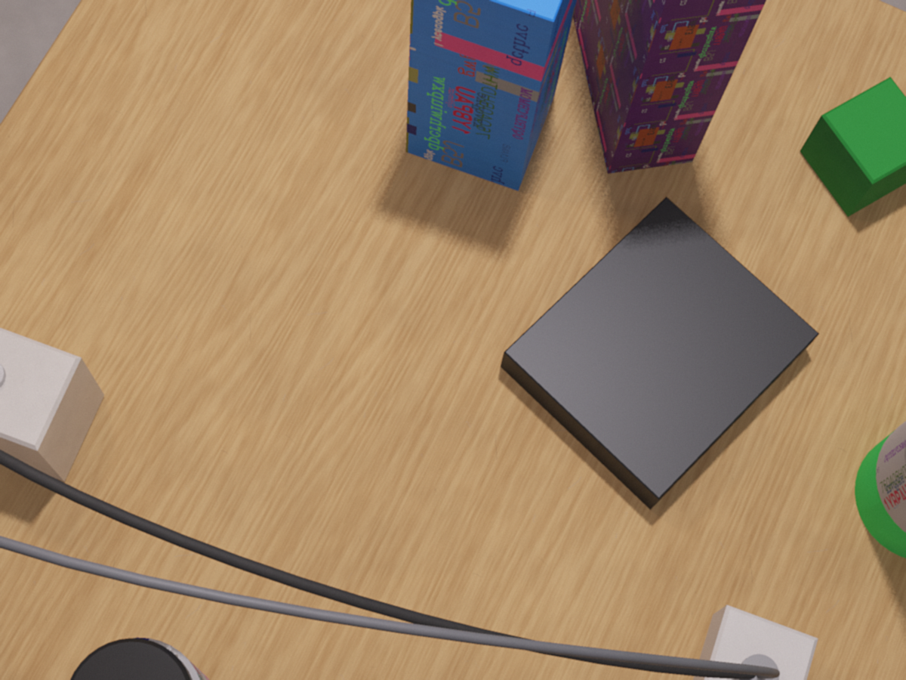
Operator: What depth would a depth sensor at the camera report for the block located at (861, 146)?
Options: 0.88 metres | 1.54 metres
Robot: 0.88 metres
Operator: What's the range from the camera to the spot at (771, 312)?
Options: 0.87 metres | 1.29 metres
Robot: 0.87 metres
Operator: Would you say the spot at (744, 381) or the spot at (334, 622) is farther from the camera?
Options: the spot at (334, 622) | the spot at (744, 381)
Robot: the spot at (744, 381)
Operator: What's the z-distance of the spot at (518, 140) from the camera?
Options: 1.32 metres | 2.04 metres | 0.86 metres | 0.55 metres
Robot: 0.86 metres
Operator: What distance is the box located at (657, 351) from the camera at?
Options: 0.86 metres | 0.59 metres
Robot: 0.86 metres
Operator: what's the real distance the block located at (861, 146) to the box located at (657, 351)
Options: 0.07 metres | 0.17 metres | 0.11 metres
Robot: 0.17 metres
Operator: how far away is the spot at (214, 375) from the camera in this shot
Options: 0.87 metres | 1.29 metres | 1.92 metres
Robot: 0.87 metres
